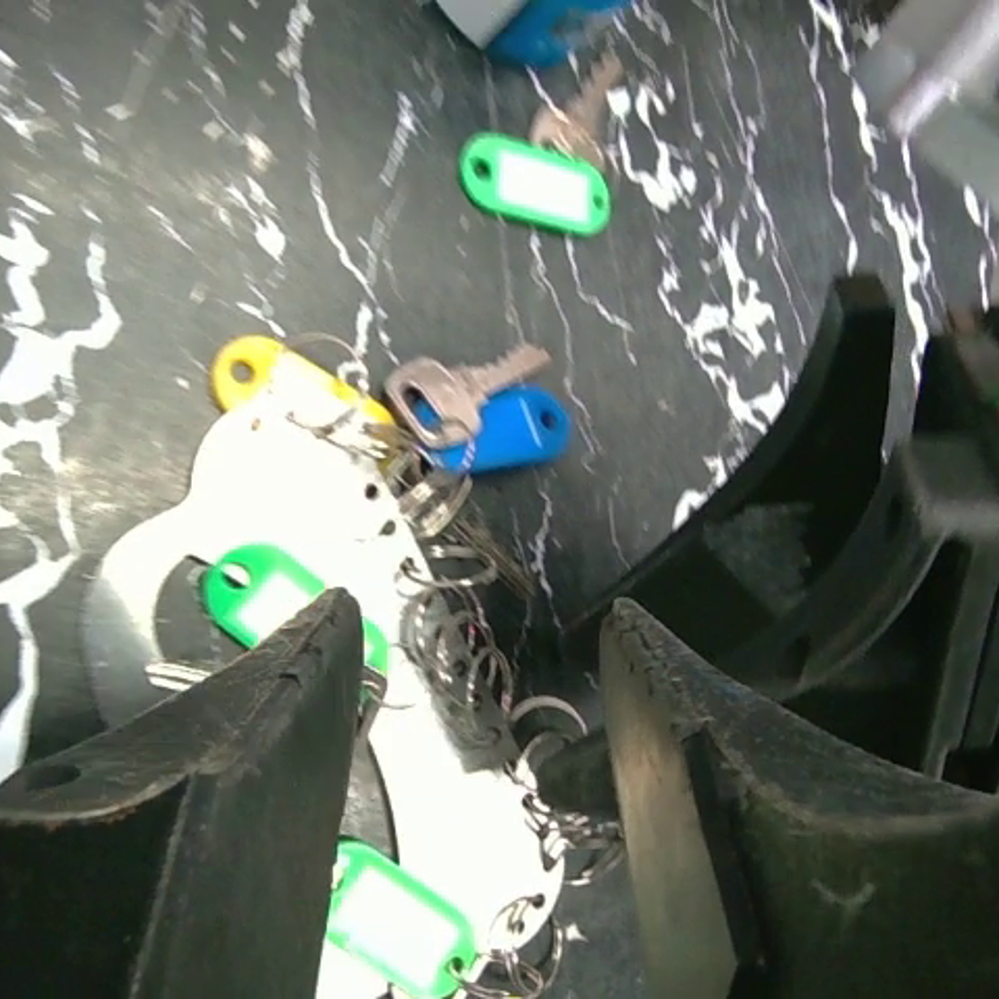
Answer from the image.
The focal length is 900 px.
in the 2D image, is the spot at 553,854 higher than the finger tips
no
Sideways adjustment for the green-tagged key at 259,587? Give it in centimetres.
left: 5.0 centimetres
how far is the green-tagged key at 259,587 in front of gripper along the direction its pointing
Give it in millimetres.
~35 millimetres
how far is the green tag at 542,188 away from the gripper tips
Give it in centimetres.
~15.6 centimetres
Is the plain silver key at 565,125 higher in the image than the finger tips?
yes
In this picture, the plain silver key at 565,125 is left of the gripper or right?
right
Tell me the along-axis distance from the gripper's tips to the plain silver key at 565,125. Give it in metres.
~0.180 metres
